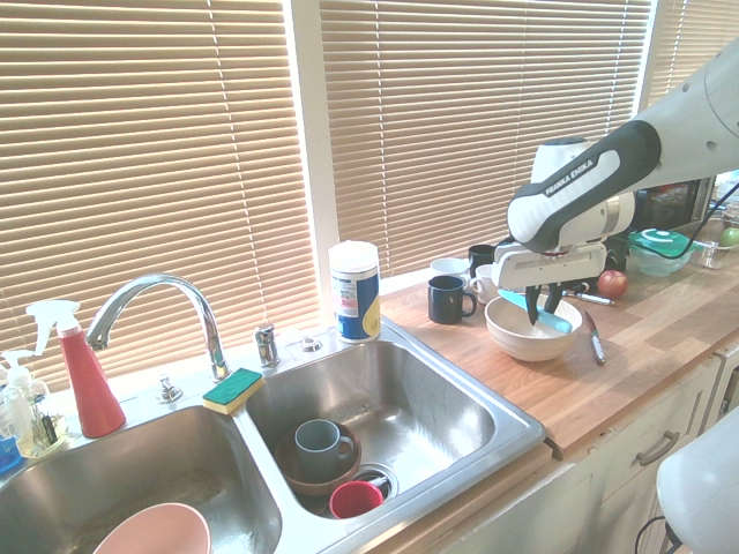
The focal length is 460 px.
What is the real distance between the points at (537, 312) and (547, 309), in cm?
2.2
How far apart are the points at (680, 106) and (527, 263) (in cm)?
38.2
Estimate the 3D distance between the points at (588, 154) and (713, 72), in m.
0.13
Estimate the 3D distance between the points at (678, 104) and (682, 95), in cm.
0.9
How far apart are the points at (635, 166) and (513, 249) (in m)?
0.32
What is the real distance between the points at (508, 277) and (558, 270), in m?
0.09
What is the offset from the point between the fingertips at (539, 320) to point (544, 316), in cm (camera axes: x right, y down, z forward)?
0.9, -0.7, 0.0
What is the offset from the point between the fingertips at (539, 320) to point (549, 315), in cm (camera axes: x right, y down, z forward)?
1.1, -1.0, -1.8
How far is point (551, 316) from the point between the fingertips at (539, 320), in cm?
2.4
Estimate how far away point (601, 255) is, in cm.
79.7
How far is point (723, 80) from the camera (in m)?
0.40
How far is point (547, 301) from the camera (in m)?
0.86
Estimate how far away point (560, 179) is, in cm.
56.3
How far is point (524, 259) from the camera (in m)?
0.79
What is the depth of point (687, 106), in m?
0.44
